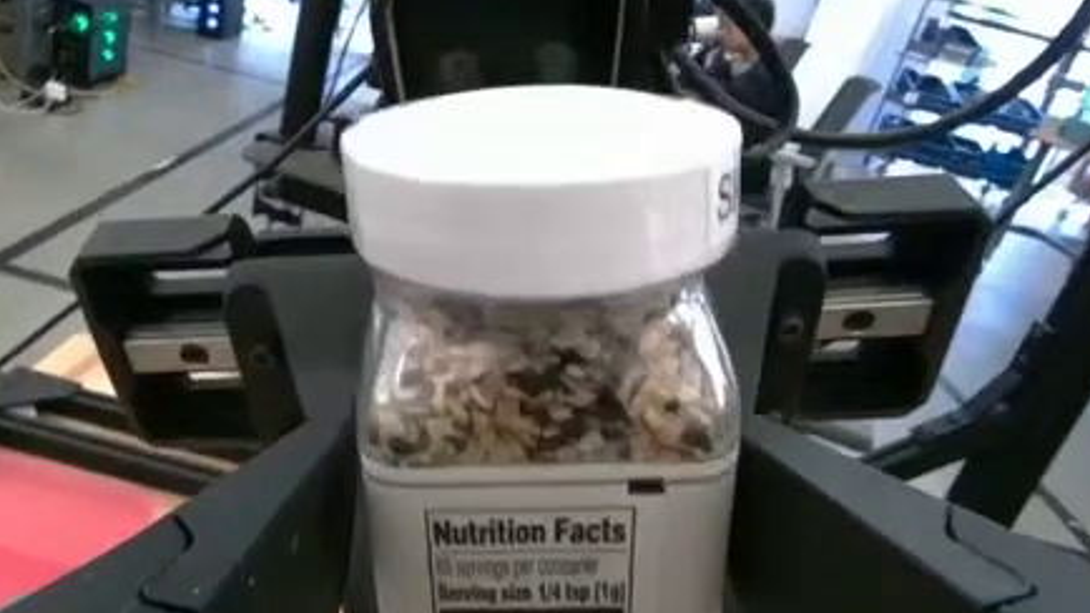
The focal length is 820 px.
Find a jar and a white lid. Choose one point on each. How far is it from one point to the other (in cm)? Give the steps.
Jar: at (548, 413), depth ~ 8.3 cm
White lid: at (536, 192), depth ~ 7.3 cm
Offset in the image plane ~ 2.1 cm
Depth offset = 8.3 - 7.3 = 1.0 cm
Total distance = sqrt(offset in the image plane**2 + depth offset**2) = sqrt(2.1**2 + 1.0**2) = 2.3 cm
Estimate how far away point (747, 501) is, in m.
0.09
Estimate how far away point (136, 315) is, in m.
0.17
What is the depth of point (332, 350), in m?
0.15
